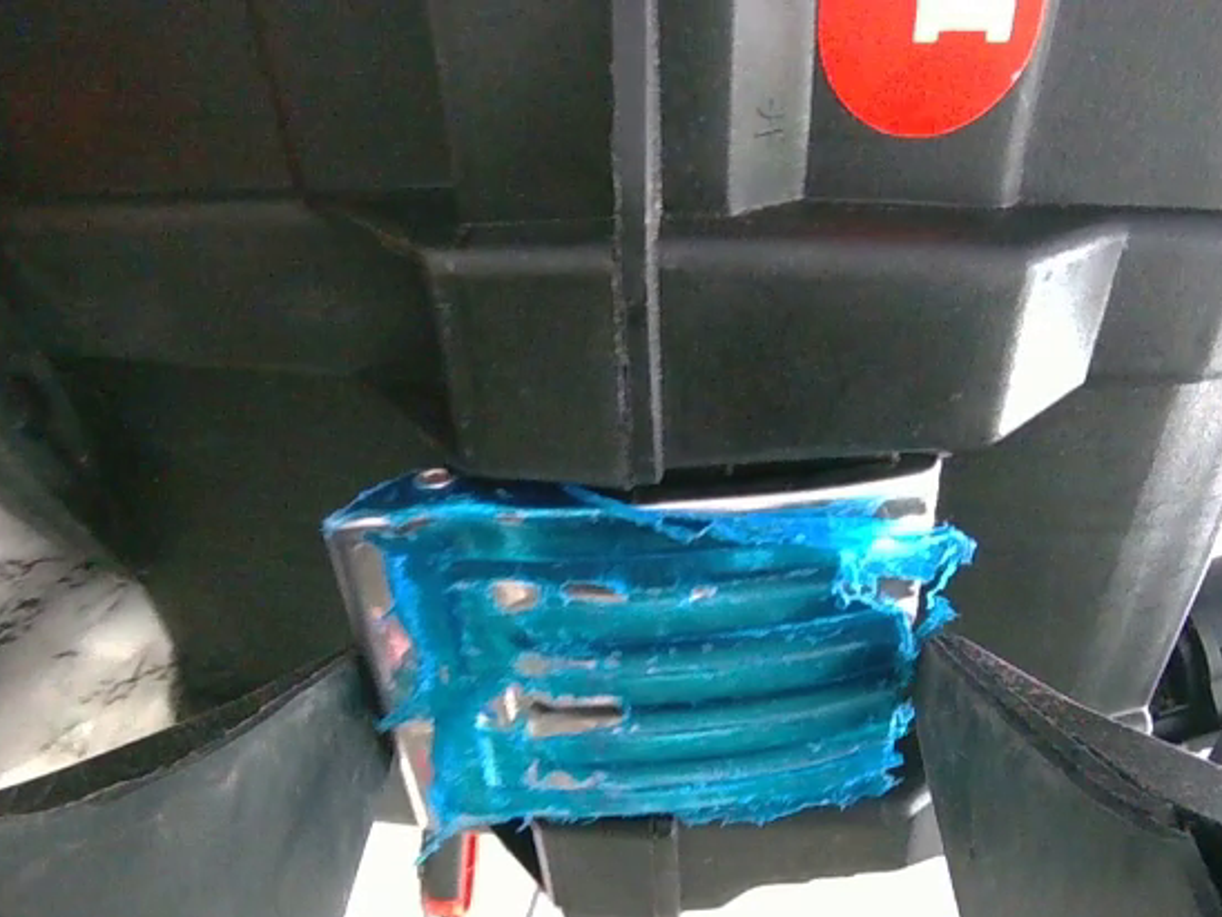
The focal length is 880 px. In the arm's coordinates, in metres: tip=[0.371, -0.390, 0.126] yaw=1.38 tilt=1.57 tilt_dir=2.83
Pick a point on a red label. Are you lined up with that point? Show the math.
Red label: at (919, 68)
Going straight down, the gripper lands at: (54, 662)
Gap right in the picture ~ -0.079 m (measured parallel to the ground, though from here the point appears right of the landing spot)
Gap up in the picture ~ 0.038 m
Picture right, in the arm's axes = (cos(yaw), sin(yaw)) = (cos(1.38), sin(1.38)) = (0.190, 0.982)
Picture up, in the arm's axes = (-sin(yaw), cos(yaw)) = (-0.982, 0.190)
Move = gap right * picture right + gap up * picture up = -0.079 * (0.190, 0.982) + 0.038 * (-0.982, 0.190) = (-0.052, -0.070) m
Goal = tip + move = (0.371, -0.390) + (-0.052, -0.070) = (0.319, -0.460) m
Distance to move = sqrt((-0.052)**2 + (-0.070)**2) = 0.087 m
Lined up (within 0.02 m)? 0.087 >= 0.02, so no
